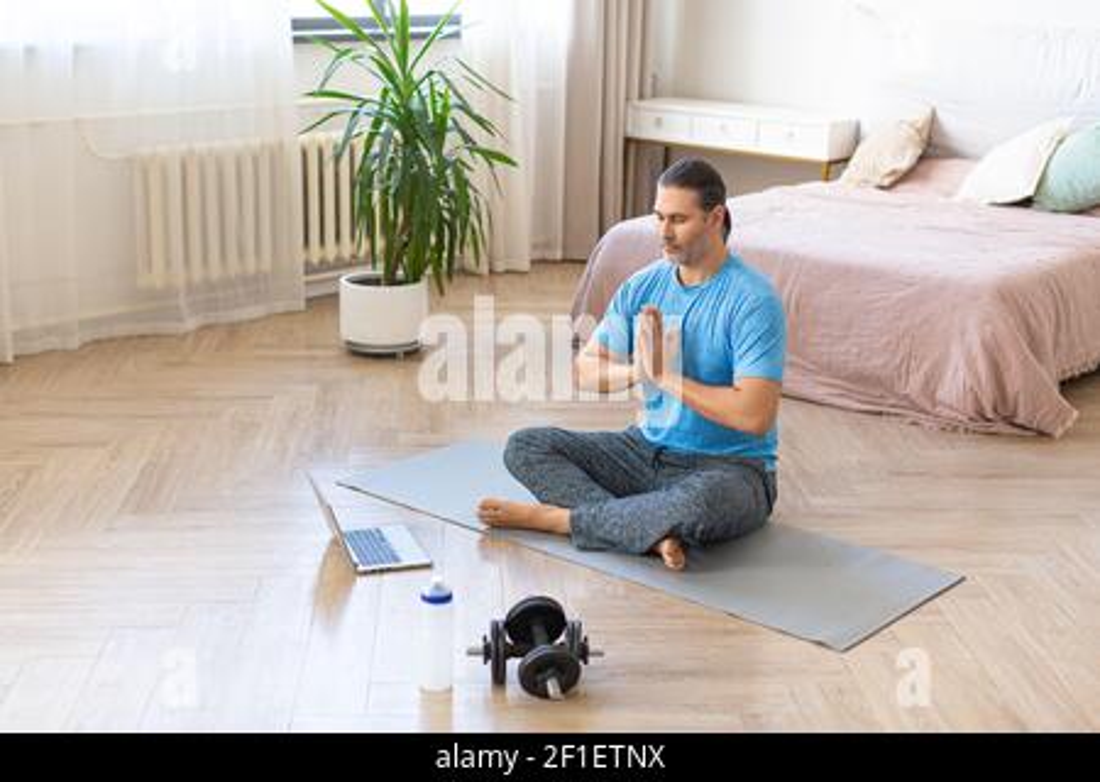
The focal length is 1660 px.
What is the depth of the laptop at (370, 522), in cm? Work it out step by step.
Edge pixels: (311, 474), (432, 566)
True size ≈ 32.4 cm
Apparent size = √((432 - 311)² + (566 - 474)²) = 152 px
Depth = focal length × true size / apparent size = 1660 × 32.4 / 152 = 353.8 cm
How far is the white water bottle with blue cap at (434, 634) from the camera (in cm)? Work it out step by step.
Edge pixels: (436, 575), (435, 692)
True size ≈ 20.3 cm
Apparent size = √((436 - 435)² + (692 - 575)²) = 117 px
Depth = focal length × true size / apparent size = 1660 × 20.3 / 117 = 288.0 cm
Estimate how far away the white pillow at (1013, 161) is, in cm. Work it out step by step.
Edge pixels: (955, 197), (1073, 120)
True size ≈ 46.2 cm
Apparent size = √((1073 - 955)² + (197 - 120)²) = 141 px
Depth = focal length × true size / apparent size = 1660 × 46.2 / 141 = 543.9 cm
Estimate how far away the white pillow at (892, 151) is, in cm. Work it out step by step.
Edge pixels: (920, 105), (865, 186)
True size ≈ 34.5 cm
Apparent size = √((920 - 865)² + (186 - 105)²) = 98 px
Depth = focal length × true size / apparent size = 1660 × 34.5 / 98 = 584.4 cm
